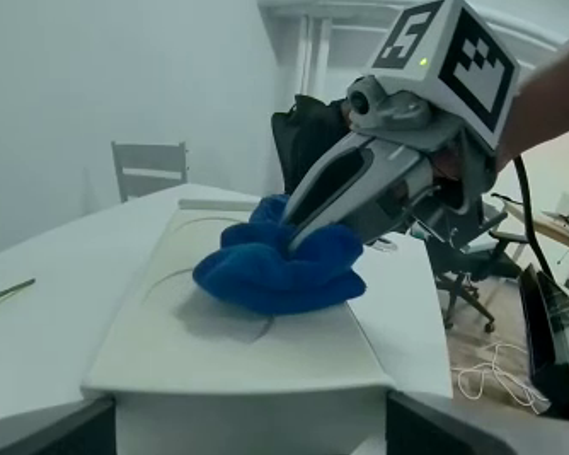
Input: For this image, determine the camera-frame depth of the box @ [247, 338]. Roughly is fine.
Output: It's about 0.12 m away.
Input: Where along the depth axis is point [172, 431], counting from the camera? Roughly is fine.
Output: I'd estimate 0.09 m.
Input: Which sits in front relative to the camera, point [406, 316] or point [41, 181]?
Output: Point [406, 316] is closer.
